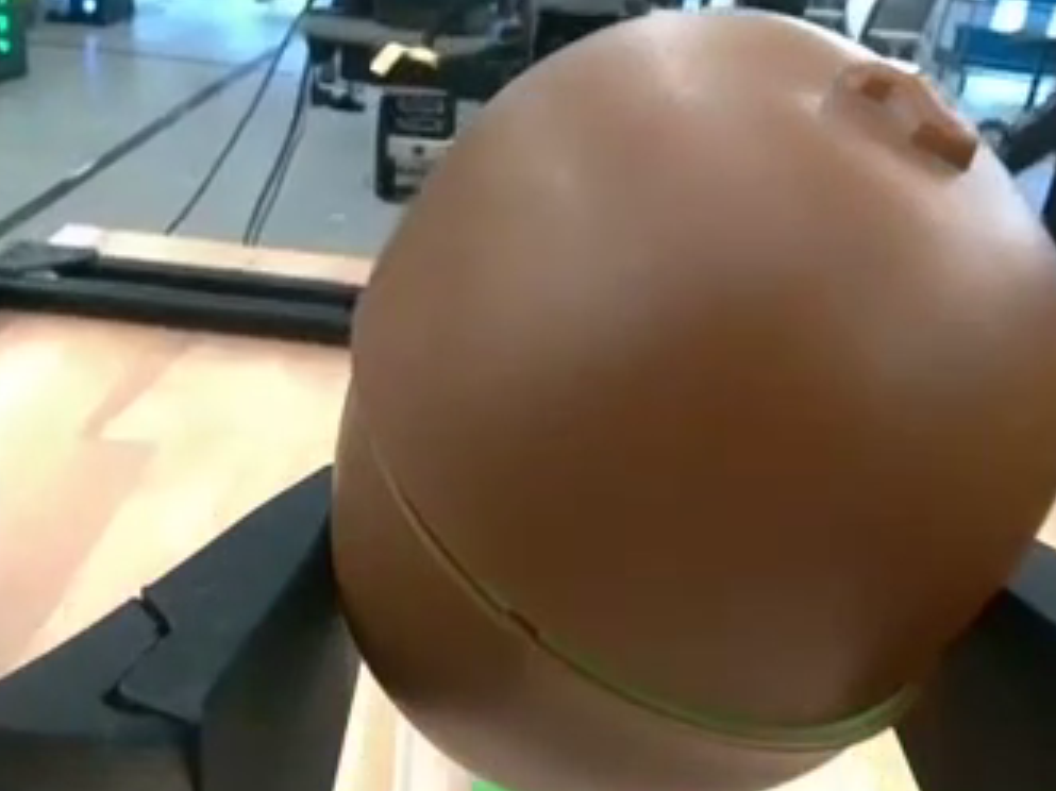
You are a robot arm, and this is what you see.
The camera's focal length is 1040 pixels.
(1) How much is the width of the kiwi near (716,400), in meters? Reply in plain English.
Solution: Measured across, the kiwi near (716,400) comes to 0.051m.
